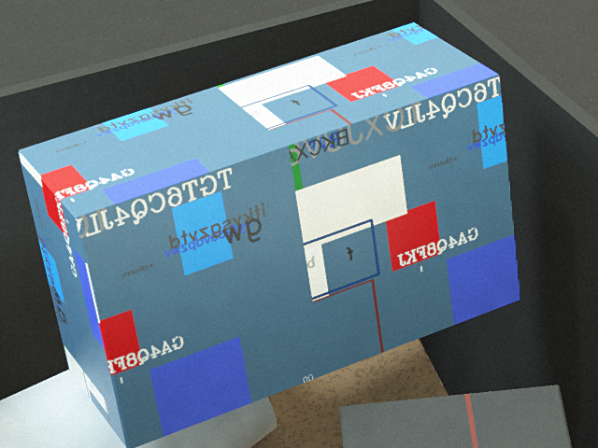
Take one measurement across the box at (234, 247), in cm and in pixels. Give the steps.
Real size ≈ 17.8 cm
Edge pixels: (54, 306), (507, 159)
Size in the image = √((507 - 54)² + (306 - 159)²) = 476 px
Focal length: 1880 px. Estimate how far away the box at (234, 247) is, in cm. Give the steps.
Distance from the camera = focal length × real size / size in the image = 1880 × 17.8 / 476 = 70.3 cm
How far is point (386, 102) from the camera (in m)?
0.676
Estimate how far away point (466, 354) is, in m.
0.893
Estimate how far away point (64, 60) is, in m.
3.084
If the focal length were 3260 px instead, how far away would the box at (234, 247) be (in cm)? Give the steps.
Distance from the camera = focal length × real size / size in the image = 3260 × 17.8 / 476 = 121.9 cm
